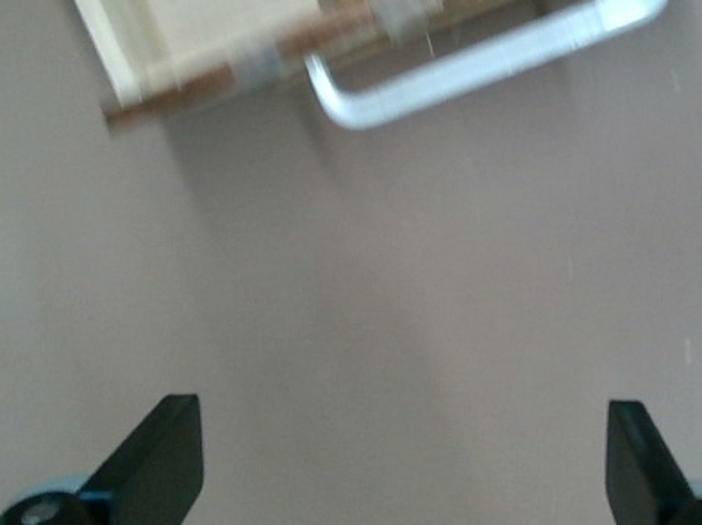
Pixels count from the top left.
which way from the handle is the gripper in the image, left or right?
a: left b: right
a
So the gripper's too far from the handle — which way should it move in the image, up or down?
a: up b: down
a
